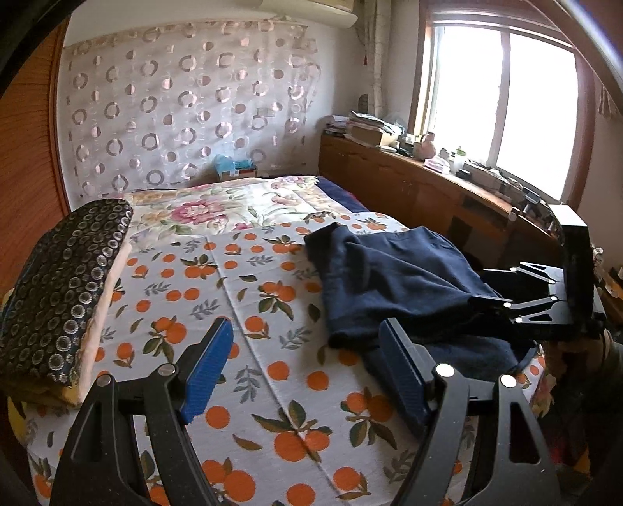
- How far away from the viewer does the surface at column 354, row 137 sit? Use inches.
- about 68.7 in
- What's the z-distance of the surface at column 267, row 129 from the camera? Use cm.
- about 181.2 cm
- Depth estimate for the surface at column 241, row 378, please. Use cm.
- about 19.3 cm
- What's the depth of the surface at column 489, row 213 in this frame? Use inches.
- about 41.0 in
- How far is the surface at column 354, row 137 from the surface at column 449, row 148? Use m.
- about 0.767 m
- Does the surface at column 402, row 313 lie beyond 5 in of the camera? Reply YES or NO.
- YES
